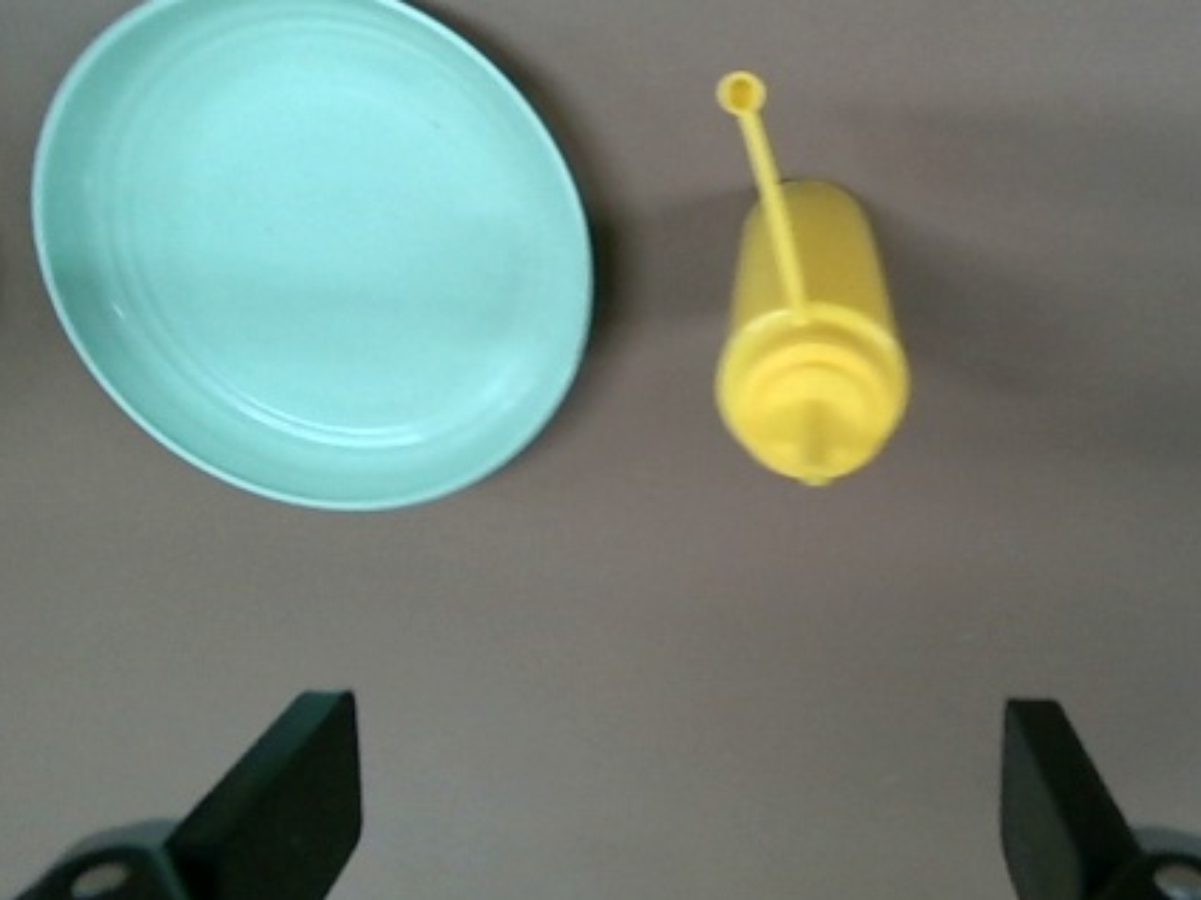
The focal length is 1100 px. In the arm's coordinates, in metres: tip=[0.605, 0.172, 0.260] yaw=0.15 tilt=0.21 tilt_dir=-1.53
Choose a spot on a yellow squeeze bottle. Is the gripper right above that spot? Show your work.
Yellow squeeze bottle: pixel (810, 387)
Spot straight below the gripper: (727, 410)
Offset right in the picture ≈ 0.021 m
Offset up in the picture ≈ 0.009 m
Picture right, in the arm's axes = (cos(yaw), sin(yaw)) = (cos(0.15), sin(0.15)) = (0.989, 0.149)
Picture up, in the arm's axes = (-sin(yaw), cos(yaw)) = (-0.149, 0.989)
Move = offset right × picture right + offset up × picture up = 0.021 × (0.989, 0.149) + 0.009 × (-0.149, 0.989) = (0.019, 0.012) m
Target = tip + move = (0.605, 0.172) + (0.019, 0.012) = (0.624, 0.184) m
Length of the move = √(0.019² + 0.012²) = 0.022 m
Lined up (within 0.02 m)? 0.022 ≥ 0.02, so no
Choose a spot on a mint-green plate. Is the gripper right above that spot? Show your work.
Mint-green plate: pixel (313, 231)
Spot straight below the gripper: (727, 410)
Offset right in the picture ≈ -0.160 m
Offset up in the picture ≈ 0.014 m
Picture right, in the arm's axes = (cos(yaw), sin(yaw)) = (cos(0.15), sin(0.15)) = (0.989, 0.149)
Picture up, in the arm's axes = (-sin(yaw), cos(yaw)) = (-0.149, 0.989)
Move = offset right × picture right + offset up × picture up = -0.160 × (0.989, 0.149) + 0.014 × (-0.149, 0.989) = (-0.160, -0.010) m
Target = tip + move = (0.605, 0.172) + (-0.160, -0.010) = (0.445, 0.162) m
Length of the move = √((-0.160)² + (-0.010)²) = 0.160 m
Lined up (within 0.02 m)? 0.160 ≥ 0.02, so no
